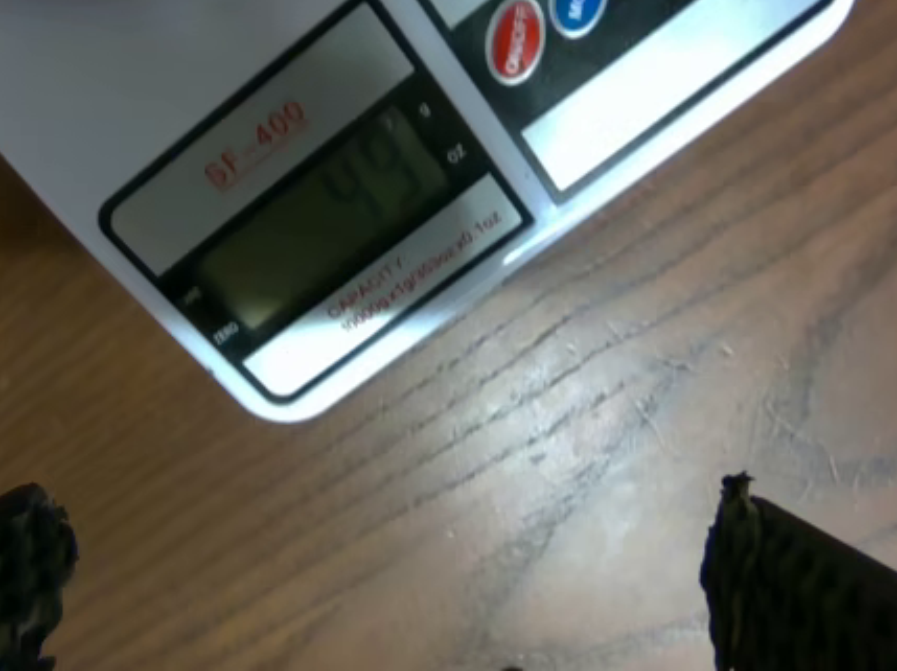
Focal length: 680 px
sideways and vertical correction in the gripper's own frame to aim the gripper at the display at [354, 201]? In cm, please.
Left 0.7cm / up 2.9cm
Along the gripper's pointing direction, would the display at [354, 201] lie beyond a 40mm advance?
Yep
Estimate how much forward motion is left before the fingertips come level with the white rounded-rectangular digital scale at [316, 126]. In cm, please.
About 6.0cm
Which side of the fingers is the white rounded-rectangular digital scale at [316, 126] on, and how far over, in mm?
Left 14mm
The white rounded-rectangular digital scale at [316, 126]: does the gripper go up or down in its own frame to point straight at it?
Up
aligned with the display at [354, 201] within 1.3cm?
Nope
